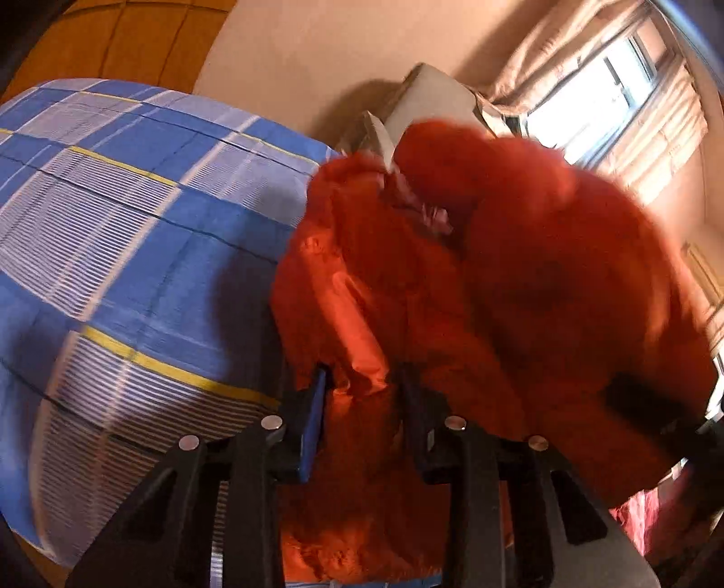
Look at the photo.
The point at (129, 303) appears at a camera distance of 126 mm.
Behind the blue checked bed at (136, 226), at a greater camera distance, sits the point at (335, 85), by 864 mm.
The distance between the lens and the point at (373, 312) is 125 mm.
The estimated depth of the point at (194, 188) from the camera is 205 mm.
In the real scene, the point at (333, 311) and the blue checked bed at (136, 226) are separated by 170 mm, point to point.
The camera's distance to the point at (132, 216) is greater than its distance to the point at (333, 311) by 35 mm.
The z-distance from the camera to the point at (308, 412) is 83 mm.
